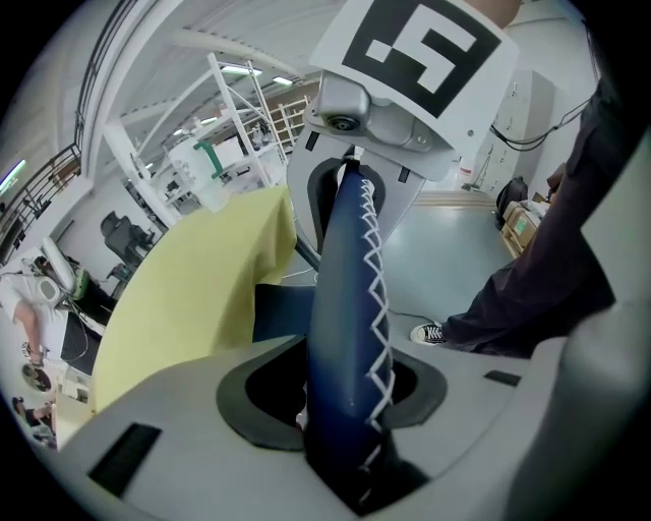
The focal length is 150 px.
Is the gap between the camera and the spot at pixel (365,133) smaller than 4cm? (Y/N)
N
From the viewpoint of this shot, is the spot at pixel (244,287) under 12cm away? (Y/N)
N
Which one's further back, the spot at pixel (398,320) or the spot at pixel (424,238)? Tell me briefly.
My answer is the spot at pixel (424,238).
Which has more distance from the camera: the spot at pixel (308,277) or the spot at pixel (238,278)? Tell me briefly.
The spot at pixel (308,277).
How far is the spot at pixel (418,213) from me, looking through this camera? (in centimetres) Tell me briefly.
Depth: 128.8cm.
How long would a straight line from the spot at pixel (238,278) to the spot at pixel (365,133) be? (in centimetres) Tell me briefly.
Straight line: 22.7cm.
